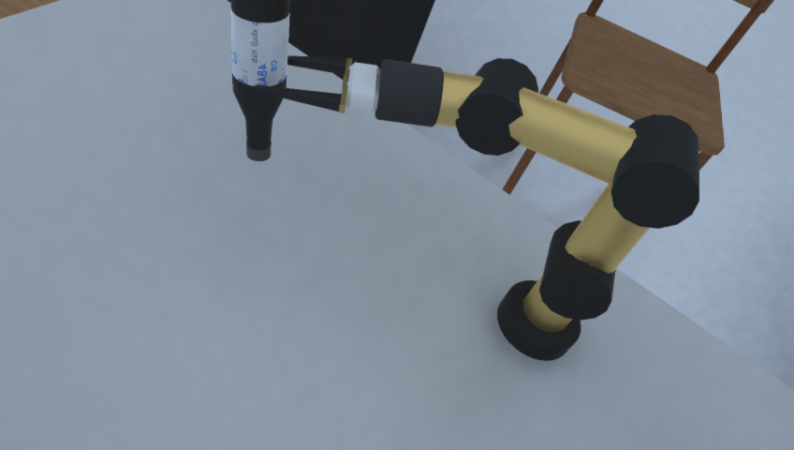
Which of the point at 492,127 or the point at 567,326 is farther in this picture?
the point at 567,326

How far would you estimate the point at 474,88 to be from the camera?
0.74m

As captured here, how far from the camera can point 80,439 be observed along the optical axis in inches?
24.12

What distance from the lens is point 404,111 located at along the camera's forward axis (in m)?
0.74

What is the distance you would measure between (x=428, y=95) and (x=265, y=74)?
6.98 inches

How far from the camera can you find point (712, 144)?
1639 mm

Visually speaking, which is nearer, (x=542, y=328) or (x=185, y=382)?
(x=185, y=382)

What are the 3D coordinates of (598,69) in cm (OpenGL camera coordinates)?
(51.6, 39.6, -171.4)

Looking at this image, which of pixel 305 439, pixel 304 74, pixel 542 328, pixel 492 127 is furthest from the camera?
pixel 304 74

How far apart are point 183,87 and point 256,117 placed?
0.26m

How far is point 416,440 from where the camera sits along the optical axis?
71.4 cm

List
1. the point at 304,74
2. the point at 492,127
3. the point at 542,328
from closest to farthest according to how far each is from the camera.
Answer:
the point at 492,127 → the point at 542,328 → the point at 304,74

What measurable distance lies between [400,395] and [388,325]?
0.296 ft

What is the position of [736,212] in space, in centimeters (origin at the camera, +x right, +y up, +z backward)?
(118.0, 4.4, -233.0)

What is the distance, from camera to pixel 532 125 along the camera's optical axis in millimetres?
717

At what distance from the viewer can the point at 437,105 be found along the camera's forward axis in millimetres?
737

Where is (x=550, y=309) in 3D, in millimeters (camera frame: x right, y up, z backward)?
(182, -101, -799)

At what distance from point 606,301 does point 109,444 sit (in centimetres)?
52.6

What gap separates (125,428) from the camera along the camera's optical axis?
631 millimetres

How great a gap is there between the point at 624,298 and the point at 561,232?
234 millimetres

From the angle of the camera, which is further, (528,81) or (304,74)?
(304,74)

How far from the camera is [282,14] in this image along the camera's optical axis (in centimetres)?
68.5

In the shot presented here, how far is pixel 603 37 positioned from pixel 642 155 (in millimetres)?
1341
